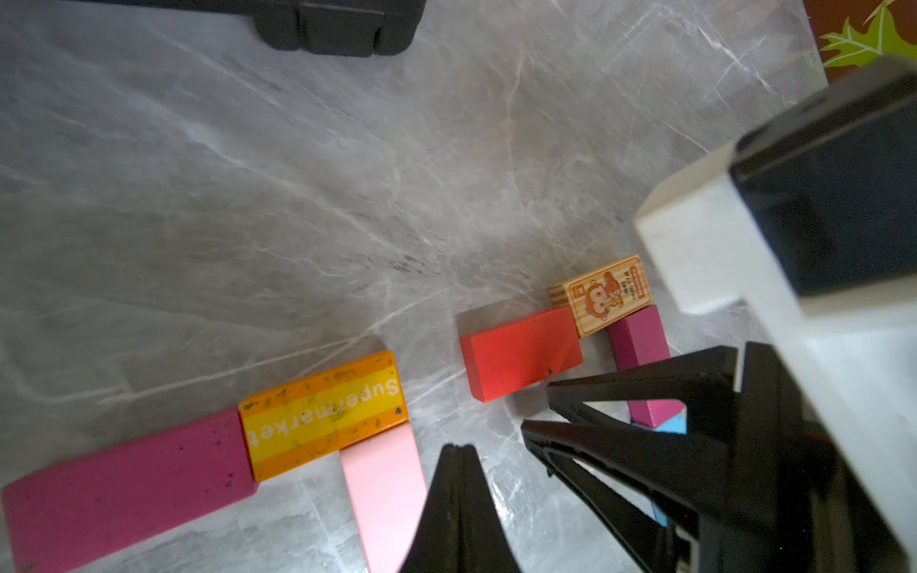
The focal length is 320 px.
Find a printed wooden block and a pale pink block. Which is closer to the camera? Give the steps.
Printed wooden block: pixel (606, 293), depth: about 18.1 cm
Pale pink block: pixel (383, 474), depth: about 12.9 cm
Compare the depths: 12.9 < 18.1
Closer to the camera: pale pink block
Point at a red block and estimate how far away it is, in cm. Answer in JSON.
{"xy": [517, 353], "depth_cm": 15.7}
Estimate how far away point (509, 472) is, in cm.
16.3
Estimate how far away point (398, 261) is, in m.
0.16
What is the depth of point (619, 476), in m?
0.11
